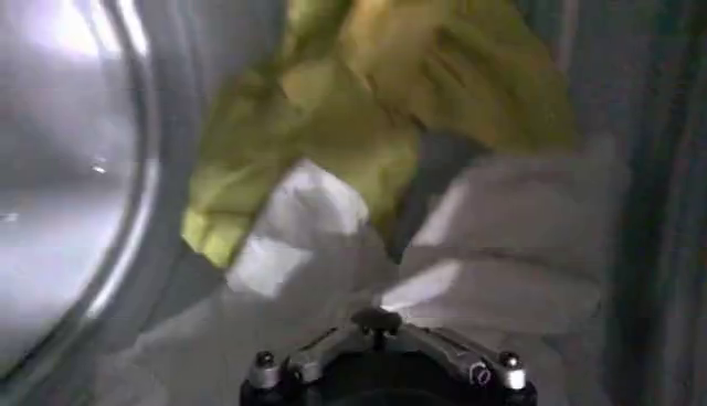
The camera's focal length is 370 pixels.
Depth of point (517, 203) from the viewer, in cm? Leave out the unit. 28.5
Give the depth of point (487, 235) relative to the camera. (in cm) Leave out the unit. 28.7
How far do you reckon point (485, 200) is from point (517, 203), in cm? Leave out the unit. 2.6
